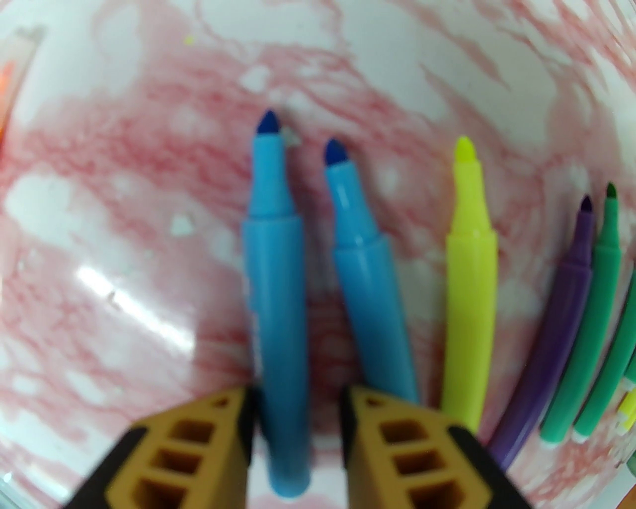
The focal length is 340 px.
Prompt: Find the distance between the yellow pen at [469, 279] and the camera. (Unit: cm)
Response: about 8.0 centimetres

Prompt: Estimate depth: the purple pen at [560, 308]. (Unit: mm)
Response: about 88 millimetres

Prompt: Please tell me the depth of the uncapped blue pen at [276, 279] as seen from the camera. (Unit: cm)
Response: about 7.7 centimetres

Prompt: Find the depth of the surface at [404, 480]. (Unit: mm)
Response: about 48 millimetres

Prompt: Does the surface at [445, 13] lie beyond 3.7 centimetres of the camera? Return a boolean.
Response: true

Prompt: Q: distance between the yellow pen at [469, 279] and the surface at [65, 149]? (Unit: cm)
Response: about 12.7 centimetres

